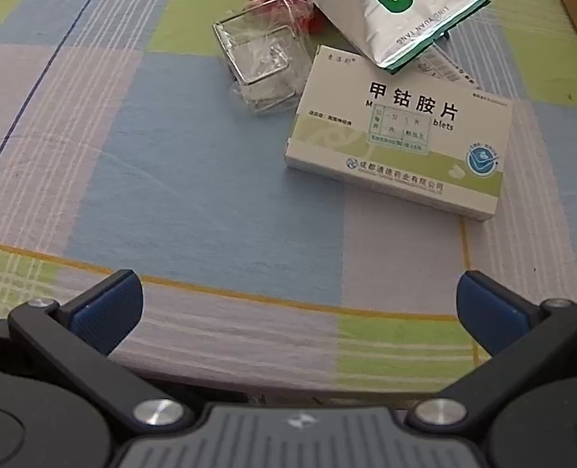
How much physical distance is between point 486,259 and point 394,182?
0.070 meters

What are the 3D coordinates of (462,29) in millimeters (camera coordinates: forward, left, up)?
(358, -146, 168)

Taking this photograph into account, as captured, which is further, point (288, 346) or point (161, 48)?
point (161, 48)

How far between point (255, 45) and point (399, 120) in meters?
0.107

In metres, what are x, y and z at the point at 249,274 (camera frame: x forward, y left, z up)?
(0.240, 0.019, -0.020)

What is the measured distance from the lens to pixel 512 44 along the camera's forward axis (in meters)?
0.354

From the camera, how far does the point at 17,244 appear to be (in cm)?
23.5

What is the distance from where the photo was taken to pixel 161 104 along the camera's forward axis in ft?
0.954

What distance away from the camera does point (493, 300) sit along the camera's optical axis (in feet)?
0.370

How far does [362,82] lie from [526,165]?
0.130 metres

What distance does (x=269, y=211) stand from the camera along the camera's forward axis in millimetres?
259

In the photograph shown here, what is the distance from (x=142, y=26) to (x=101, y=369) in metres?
0.320

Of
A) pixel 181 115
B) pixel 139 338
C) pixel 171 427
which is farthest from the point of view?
pixel 181 115

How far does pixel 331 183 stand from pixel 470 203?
0.078 metres

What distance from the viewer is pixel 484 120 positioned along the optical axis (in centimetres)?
24.1

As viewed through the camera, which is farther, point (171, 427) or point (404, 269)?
point (404, 269)

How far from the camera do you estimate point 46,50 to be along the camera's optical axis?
309 mm

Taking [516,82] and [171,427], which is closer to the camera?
[171,427]

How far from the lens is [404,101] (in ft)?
0.802

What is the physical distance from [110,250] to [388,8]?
0.203 meters

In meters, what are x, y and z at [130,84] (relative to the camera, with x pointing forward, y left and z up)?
(0.297, 0.106, 0.096)

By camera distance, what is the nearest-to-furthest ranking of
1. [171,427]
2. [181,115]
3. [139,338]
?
[171,427], [139,338], [181,115]

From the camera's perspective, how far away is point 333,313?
23.3 centimetres
